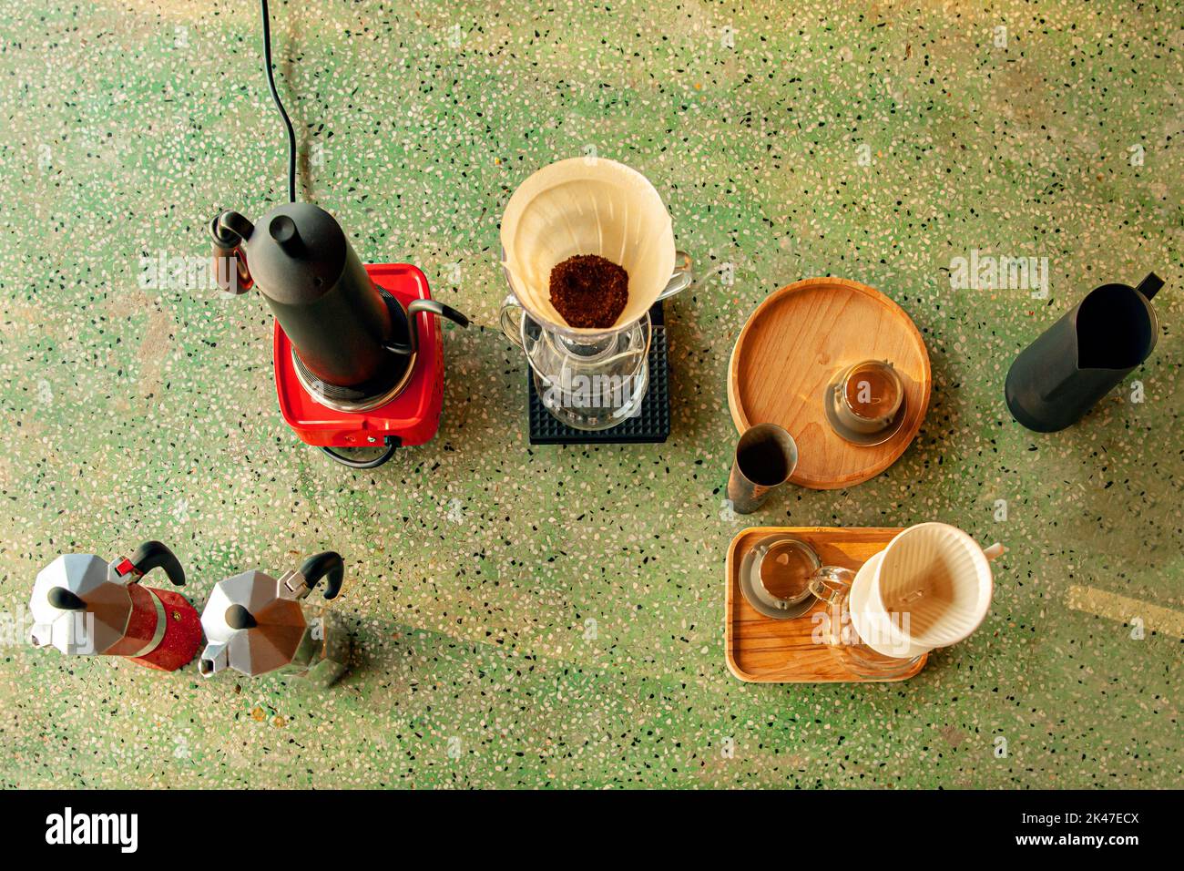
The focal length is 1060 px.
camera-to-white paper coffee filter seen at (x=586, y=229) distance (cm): 89
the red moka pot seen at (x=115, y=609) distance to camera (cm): 88
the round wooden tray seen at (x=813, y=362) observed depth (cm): 99
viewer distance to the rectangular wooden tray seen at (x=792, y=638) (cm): 97
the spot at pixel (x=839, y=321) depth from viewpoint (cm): 100
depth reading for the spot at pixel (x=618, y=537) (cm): 100
